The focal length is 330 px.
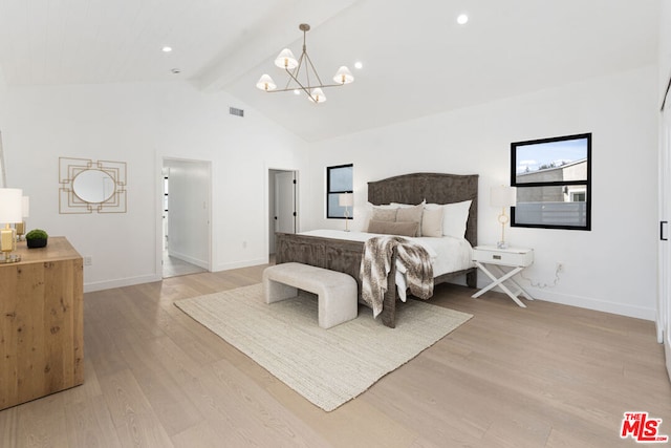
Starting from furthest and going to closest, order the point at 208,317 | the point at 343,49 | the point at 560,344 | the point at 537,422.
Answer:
1. the point at 343,49
2. the point at 208,317
3. the point at 560,344
4. the point at 537,422

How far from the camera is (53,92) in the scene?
13.0 ft

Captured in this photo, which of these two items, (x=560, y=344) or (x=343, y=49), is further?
(x=343, y=49)

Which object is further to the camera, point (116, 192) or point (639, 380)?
point (116, 192)

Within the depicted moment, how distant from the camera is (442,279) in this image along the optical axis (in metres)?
3.70

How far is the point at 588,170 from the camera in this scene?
11.8ft

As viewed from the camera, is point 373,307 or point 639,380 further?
point 373,307

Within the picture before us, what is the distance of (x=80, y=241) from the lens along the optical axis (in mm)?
4273

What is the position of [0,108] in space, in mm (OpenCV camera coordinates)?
(-3521, -1212, 3416)

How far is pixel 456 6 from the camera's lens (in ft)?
9.71

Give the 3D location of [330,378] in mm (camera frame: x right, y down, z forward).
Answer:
(-31, 1029, 2170)

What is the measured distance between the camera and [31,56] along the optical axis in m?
3.01

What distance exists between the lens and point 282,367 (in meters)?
2.30

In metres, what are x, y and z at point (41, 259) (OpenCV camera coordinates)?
(-1.82, 0.22, 2.01)

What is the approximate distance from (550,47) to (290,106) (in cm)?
377

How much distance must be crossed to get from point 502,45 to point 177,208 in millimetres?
6402

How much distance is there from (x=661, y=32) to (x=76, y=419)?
4776 mm

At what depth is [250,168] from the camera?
598 centimetres

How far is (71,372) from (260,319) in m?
1.50

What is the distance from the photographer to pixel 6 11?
2.20 m

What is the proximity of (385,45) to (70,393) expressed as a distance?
4092 millimetres

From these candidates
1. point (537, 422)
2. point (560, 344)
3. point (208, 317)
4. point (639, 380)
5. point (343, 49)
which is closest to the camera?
point (537, 422)

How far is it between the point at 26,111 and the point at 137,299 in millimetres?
2548
